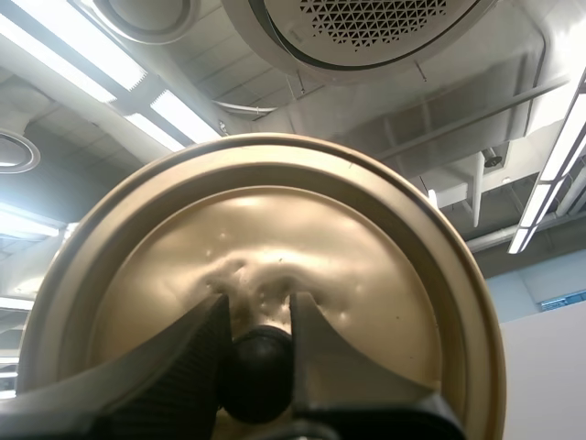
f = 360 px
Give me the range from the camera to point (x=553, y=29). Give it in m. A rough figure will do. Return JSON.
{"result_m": 1.4}
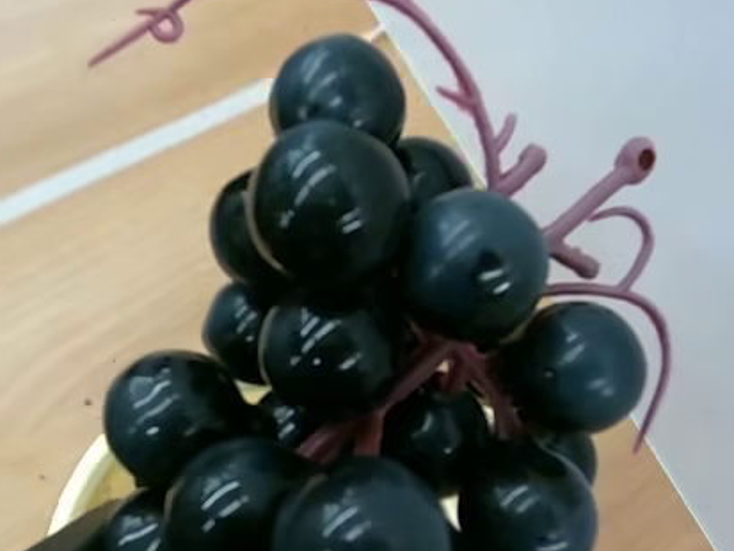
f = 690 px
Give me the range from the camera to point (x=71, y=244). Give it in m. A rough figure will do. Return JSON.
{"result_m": 0.3}
